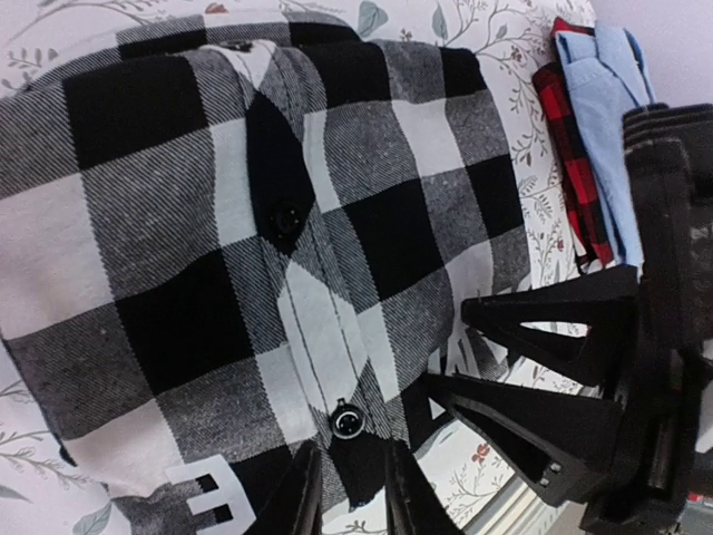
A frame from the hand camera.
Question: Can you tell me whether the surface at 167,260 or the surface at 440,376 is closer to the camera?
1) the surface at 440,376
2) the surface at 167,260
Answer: 2

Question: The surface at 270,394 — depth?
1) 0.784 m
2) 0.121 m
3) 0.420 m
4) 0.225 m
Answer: 2

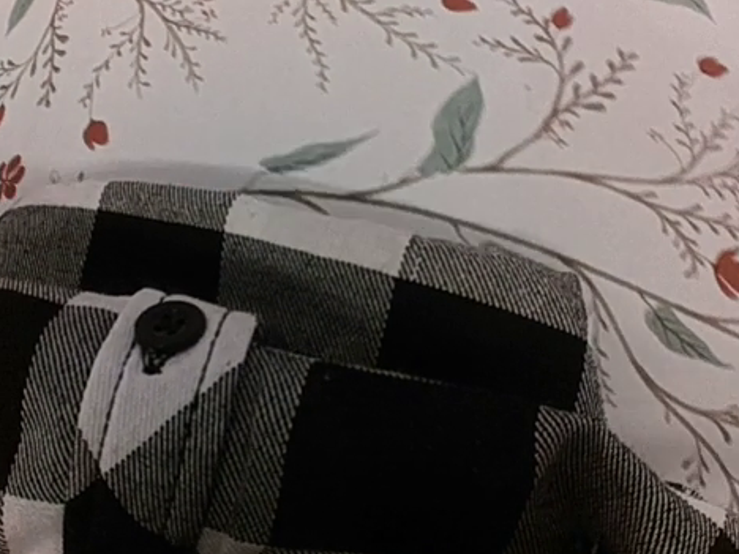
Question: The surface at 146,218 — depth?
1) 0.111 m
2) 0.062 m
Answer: 1

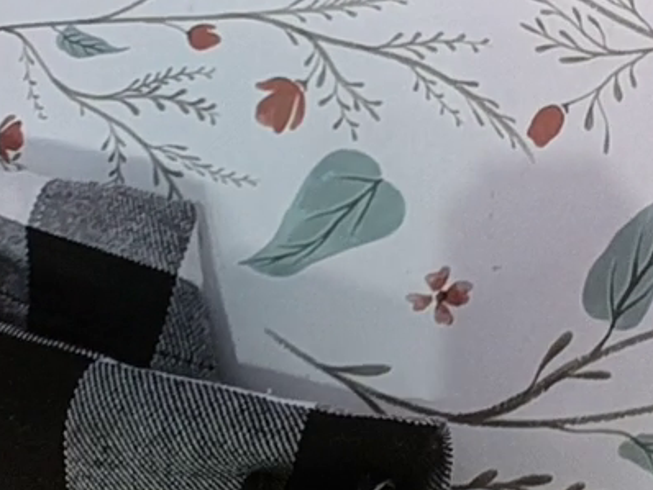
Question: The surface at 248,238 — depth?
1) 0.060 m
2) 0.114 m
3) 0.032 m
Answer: 2

